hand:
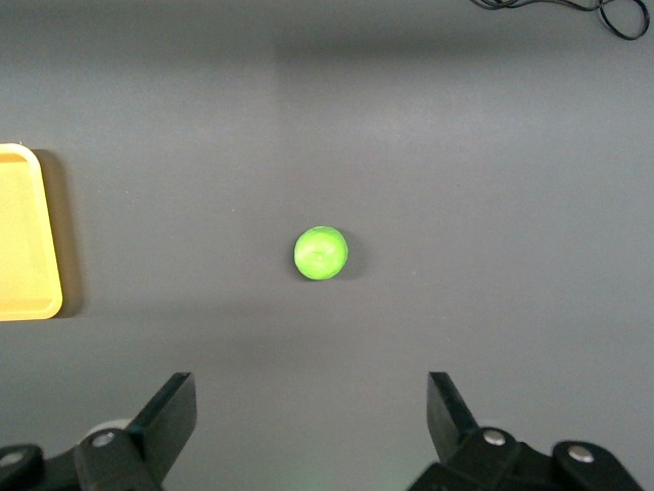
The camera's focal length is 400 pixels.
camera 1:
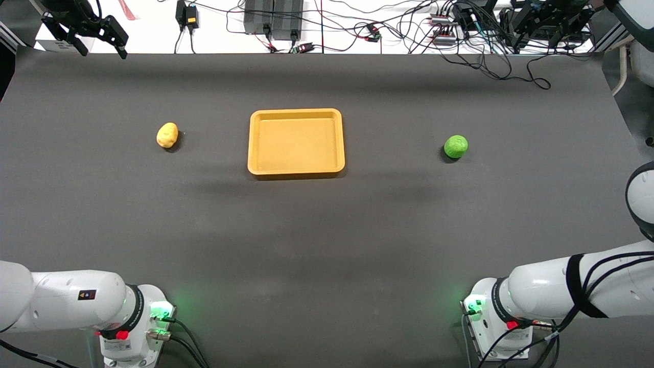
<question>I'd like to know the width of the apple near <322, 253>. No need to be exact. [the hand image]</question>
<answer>8cm</answer>
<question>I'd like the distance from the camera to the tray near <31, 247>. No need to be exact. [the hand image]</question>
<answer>62cm</answer>
